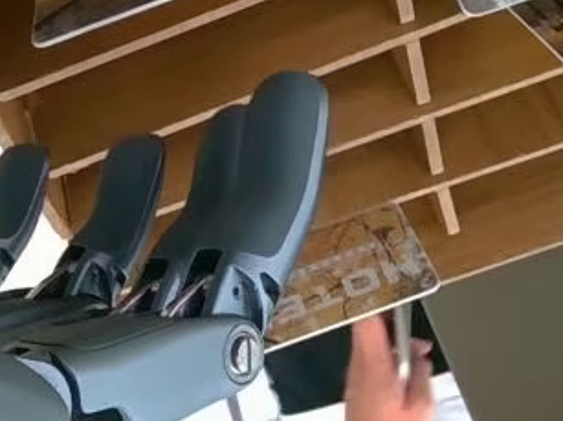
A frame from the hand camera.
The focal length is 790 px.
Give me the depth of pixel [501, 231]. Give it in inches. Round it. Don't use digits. Ten inches.
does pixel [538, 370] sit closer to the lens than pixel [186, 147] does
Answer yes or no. No.
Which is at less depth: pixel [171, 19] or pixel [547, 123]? Pixel [171, 19].
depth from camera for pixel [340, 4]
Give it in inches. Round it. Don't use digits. Eight inches.
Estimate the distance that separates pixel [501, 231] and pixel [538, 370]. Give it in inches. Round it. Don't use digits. Five inches.
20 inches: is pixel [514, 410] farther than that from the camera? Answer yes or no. No.
